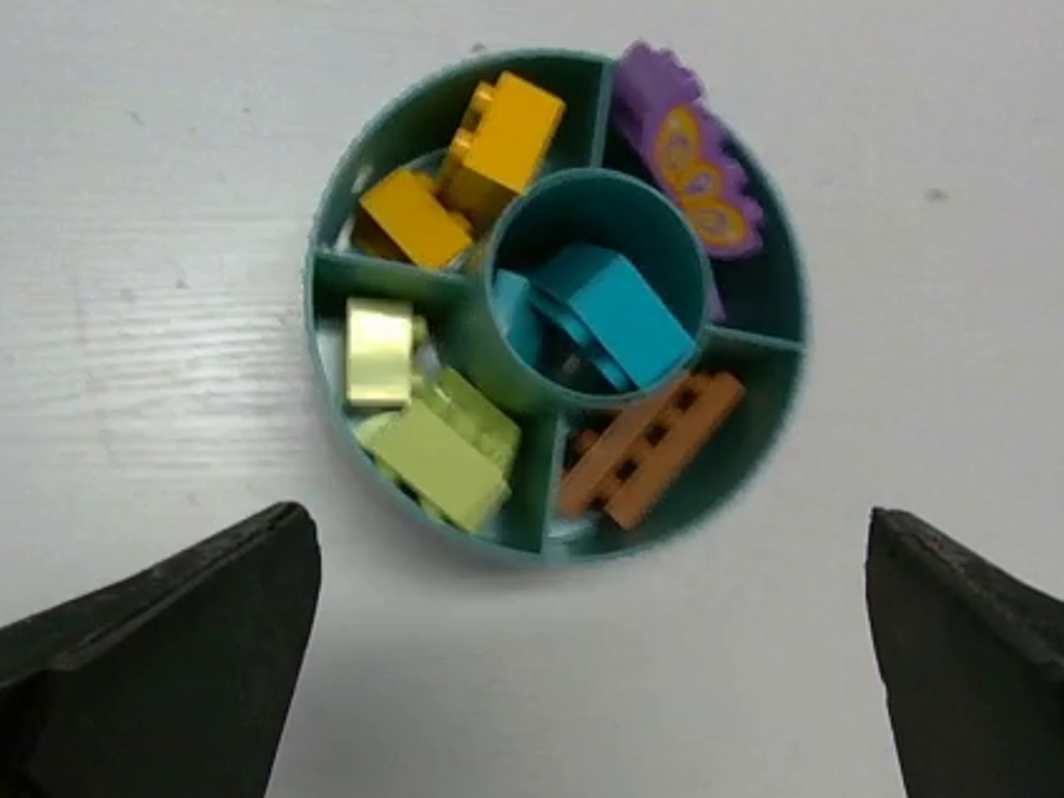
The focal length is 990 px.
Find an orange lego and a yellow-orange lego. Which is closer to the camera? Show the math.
Orange lego: at (633, 460), depth ≈ 32.3 cm
Yellow-orange lego: at (510, 121), depth ≈ 28.1 cm
Comparison: 28.1 < 32.3
Closer to the camera: yellow-orange lego
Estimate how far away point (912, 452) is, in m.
0.423
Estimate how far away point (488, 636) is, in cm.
36.2
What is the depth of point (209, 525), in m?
0.335
